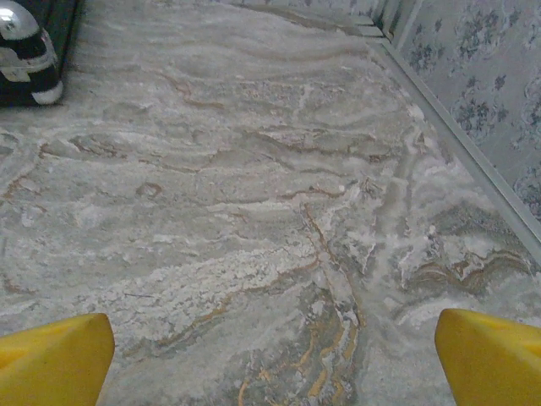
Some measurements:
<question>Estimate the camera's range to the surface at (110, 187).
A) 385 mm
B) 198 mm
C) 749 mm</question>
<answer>B) 198 mm</answer>
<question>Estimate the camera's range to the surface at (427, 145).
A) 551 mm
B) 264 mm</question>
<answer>B) 264 mm</answer>
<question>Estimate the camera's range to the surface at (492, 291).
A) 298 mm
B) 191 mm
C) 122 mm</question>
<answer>B) 191 mm</answer>
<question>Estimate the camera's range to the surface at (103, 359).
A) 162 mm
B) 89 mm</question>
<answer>B) 89 mm</answer>
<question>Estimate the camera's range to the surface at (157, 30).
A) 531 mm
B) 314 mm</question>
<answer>B) 314 mm</answer>
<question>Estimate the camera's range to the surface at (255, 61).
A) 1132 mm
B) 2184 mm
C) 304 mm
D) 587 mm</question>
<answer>C) 304 mm</answer>
